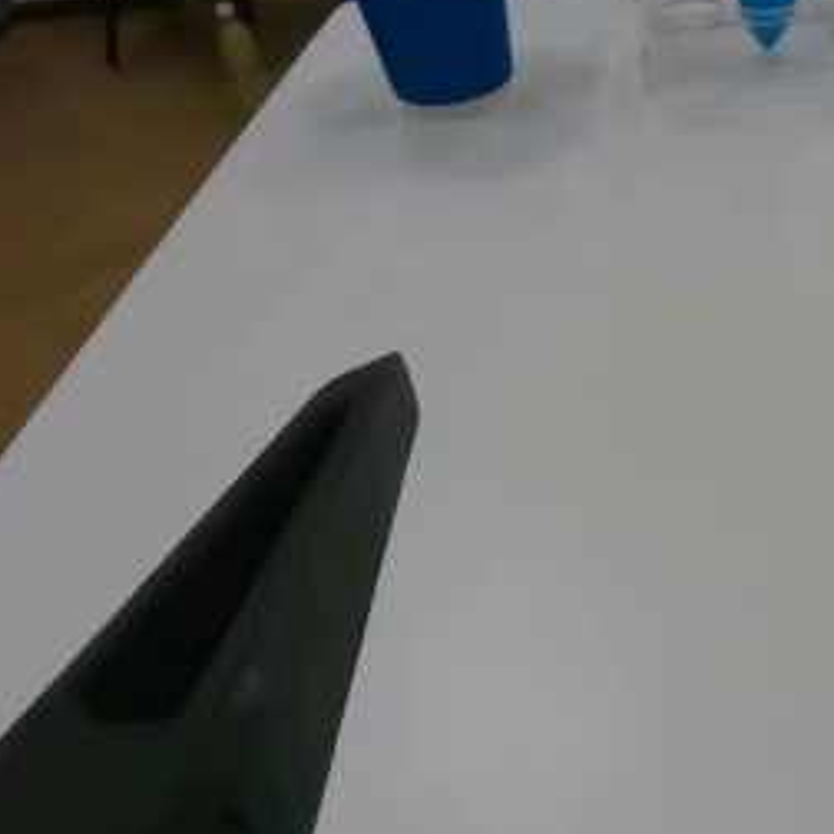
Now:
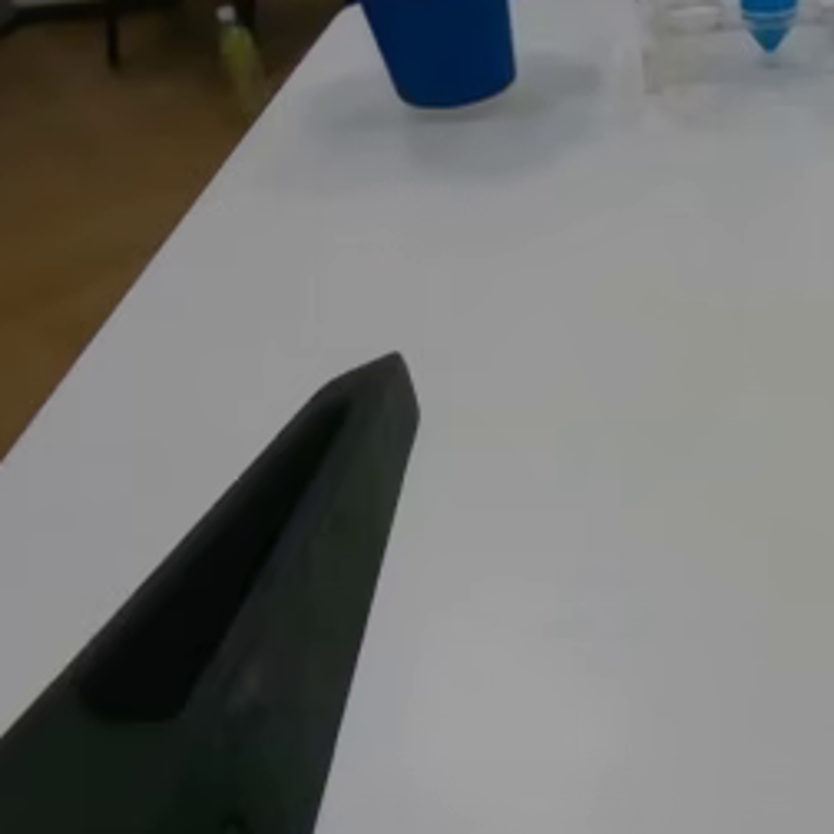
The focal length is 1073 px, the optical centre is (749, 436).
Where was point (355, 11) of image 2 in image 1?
[351, 8]
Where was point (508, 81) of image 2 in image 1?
[504, 78]
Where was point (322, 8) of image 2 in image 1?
[320, 4]
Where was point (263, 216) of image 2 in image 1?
[259, 215]
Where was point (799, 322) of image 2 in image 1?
[799, 321]
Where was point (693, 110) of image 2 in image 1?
[692, 107]
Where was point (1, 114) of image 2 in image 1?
[0, 110]
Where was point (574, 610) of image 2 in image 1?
[572, 613]
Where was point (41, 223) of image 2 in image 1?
[40, 220]
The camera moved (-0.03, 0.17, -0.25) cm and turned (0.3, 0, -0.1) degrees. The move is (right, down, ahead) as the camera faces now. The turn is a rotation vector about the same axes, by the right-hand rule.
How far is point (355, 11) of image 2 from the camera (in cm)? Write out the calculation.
Same point in image 1: (351, 8)
Lens distortion: small
Corrected for the turn = (351, 8) rotated by (-0.3, 0, 0.1) degrees = (353, 14)
Disparity in y = 14 - 11 = 3 px, too small to triangulate
Estimated depth ~ 62.7 cm
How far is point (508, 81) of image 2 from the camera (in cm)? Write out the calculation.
Same point in image 1: (504, 78)
Lens distortion: small
Corrected for the turn = (504, 78) rotated by (-0.3, 0, 0.1) degrees = (505, 84)
Disparity in x = 505 - 508 = -3 px, too small to triangulate
Estimated depth ~ 52.5 cm
